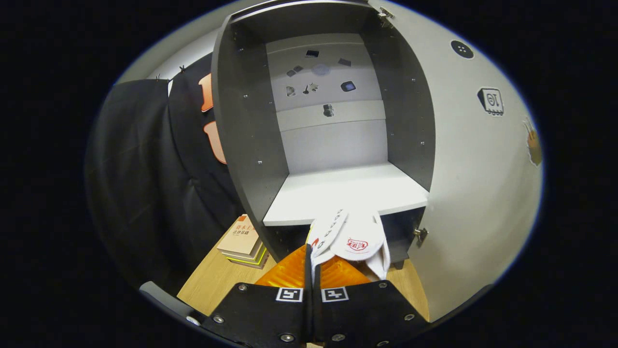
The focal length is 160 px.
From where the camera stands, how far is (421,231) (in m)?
0.256

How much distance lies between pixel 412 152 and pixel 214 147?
32.01 inches

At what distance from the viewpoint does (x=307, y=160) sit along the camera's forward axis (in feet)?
1.648

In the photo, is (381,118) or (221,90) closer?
(221,90)

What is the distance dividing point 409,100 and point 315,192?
31.7 cm

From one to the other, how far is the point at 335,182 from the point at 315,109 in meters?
0.258

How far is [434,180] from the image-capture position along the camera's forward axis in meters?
0.217

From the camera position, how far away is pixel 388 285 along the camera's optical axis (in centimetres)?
6.1

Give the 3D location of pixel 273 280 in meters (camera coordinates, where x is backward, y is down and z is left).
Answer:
(-0.082, 0.075, 0.027)

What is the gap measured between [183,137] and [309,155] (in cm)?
78.2

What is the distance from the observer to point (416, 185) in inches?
11.63

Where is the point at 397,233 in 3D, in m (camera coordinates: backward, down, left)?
(-0.378, 0.170, -0.236)

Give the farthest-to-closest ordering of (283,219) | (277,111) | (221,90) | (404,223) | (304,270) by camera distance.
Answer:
1. (277,111)
2. (404,223)
3. (283,219)
4. (221,90)
5. (304,270)

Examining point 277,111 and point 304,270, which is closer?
point 304,270

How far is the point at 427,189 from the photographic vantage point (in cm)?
26.5

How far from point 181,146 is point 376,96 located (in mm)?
1005

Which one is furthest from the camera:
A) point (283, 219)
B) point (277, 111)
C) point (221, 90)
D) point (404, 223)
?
point (277, 111)

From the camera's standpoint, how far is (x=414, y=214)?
0.304m

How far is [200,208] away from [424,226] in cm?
103.9

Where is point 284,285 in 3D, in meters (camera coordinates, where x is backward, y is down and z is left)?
(-0.076, 0.075, 0.018)

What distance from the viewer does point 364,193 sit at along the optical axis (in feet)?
1.028

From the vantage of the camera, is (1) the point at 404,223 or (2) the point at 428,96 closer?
(2) the point at 428,96

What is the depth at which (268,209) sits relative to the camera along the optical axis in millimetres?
303
